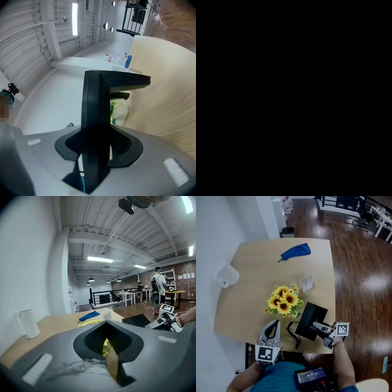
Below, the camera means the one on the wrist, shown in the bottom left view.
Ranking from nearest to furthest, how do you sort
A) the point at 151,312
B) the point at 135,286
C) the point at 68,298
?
the point at 68,298 < the point at 151,312 < the point at 135,286

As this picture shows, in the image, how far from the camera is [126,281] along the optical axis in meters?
4.988

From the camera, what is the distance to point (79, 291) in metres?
4.943

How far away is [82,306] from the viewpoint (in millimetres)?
4493

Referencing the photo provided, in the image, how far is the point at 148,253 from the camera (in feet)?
6.897

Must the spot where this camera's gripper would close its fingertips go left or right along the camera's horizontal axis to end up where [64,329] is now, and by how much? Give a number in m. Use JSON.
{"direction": "left", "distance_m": 0.329}

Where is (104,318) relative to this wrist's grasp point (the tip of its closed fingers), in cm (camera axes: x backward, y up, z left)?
(-26.3, -11.5, -1.9)

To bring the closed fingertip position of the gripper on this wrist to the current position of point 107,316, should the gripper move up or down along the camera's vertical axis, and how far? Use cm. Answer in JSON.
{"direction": "down", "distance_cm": 10.9}

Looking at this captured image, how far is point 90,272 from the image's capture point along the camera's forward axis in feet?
15.932

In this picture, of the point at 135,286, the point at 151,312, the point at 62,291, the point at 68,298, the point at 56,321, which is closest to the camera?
the point at 56,321

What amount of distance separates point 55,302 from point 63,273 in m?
0.635

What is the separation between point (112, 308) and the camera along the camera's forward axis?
10.150 feet

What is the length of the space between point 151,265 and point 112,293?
147.07 inches

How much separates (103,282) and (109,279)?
64.3 cm

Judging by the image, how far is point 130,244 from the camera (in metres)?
1.770

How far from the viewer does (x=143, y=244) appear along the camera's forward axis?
1.589 metres

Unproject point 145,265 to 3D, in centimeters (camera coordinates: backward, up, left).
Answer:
(-336.6, 231.5, -372.8)

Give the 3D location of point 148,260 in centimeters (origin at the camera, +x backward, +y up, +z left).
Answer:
(-240.5, 205.9, -303.3)

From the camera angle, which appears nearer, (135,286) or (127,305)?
(127,305)

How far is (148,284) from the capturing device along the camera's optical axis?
12.062ft

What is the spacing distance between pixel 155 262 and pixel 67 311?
534.0 centimetres

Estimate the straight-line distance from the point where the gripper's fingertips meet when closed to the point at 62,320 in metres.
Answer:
0.740

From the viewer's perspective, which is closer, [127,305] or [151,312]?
[151,312]

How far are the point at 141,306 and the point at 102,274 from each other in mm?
3913

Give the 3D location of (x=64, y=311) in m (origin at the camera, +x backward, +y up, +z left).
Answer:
(-1.068, -0.355, 0.673)

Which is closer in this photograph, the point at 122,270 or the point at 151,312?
the point at 151,312

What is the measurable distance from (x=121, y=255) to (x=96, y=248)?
157.2 centimetres
